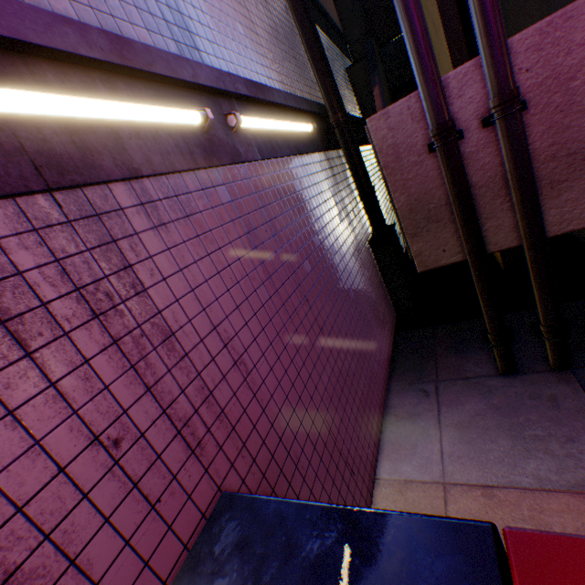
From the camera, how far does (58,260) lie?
123 cm

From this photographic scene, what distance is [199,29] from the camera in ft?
8.53

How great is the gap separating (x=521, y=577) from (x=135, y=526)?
1.35 meters

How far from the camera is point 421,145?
11.2 ft

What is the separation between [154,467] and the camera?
4.41 feet

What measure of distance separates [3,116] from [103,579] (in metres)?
1.83

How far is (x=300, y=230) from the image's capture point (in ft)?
10.9

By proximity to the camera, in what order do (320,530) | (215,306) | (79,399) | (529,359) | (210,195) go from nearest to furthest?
(320,530) → (79,399) → (215,306) → (210,195) → (529,359)

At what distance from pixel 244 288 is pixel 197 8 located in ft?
8.65

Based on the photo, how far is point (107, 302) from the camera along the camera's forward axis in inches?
53.1

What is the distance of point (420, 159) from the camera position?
11.4ft

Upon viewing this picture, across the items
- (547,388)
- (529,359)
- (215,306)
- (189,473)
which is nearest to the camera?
(189,473)

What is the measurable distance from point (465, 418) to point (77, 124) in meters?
4.42

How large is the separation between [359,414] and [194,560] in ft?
8.51

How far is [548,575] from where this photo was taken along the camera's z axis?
0.71 meters

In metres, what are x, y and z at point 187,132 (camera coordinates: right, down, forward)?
(-0.75, -1.14, 2.09)

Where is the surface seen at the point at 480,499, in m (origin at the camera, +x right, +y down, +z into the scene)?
(1.74, 1.92, 2.72)

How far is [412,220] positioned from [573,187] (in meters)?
1.59

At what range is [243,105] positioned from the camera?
289 cm

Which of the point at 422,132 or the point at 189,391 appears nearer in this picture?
the point at 189,391

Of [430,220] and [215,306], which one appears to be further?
[430,220]

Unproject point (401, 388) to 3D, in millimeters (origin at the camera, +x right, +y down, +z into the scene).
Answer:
(1637, 1445, 4383)

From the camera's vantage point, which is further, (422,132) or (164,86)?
(422,132)
